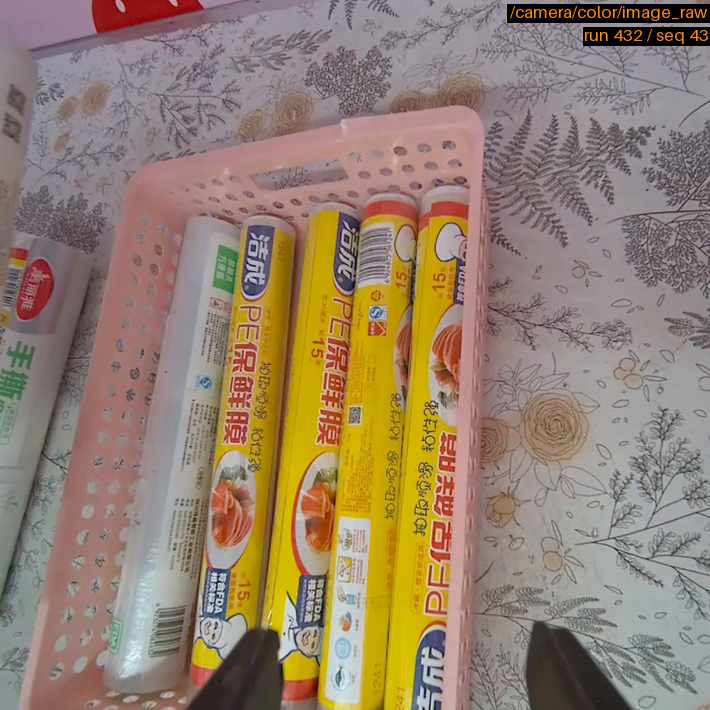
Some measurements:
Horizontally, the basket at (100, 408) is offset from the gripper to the left.
